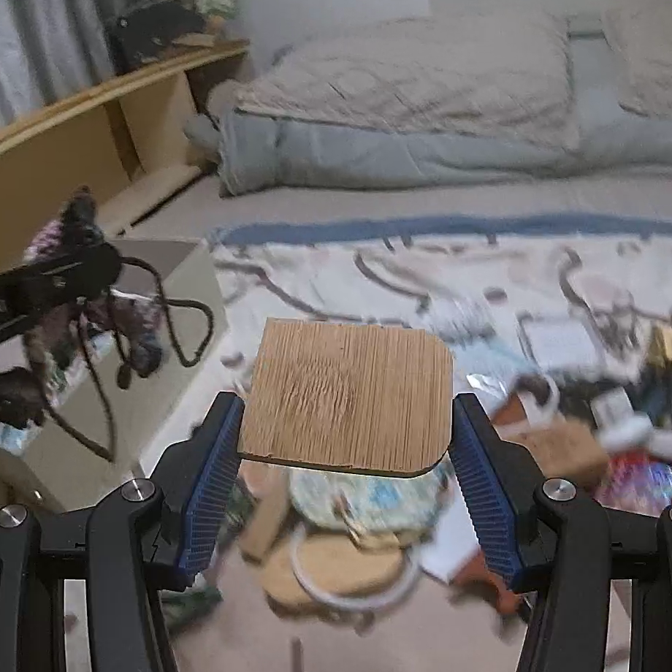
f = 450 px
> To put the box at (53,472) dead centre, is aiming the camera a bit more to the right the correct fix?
no
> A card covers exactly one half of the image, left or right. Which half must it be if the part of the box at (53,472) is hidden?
left
